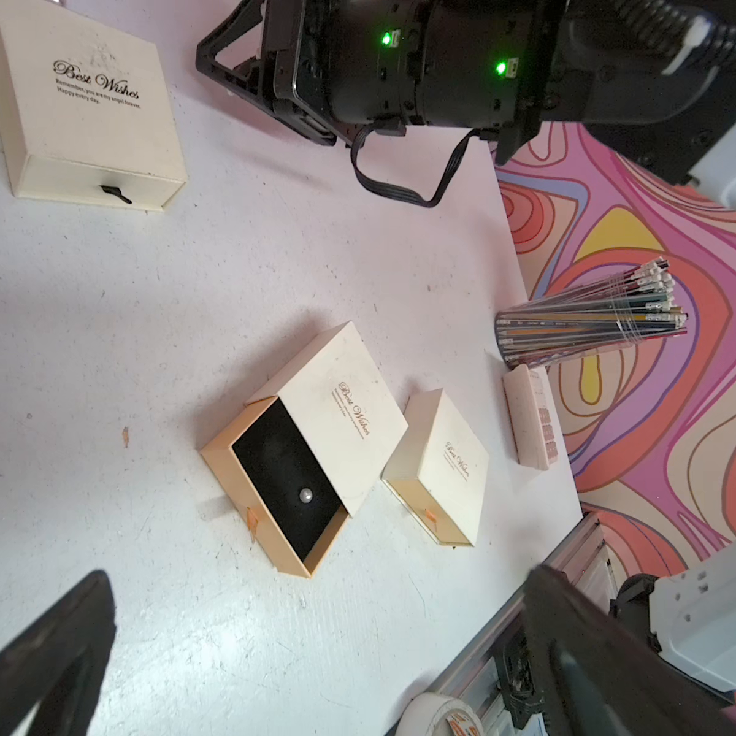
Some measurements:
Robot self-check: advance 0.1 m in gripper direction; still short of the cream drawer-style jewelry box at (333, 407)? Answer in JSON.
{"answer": true}
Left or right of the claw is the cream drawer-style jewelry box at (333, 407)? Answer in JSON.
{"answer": "right"}
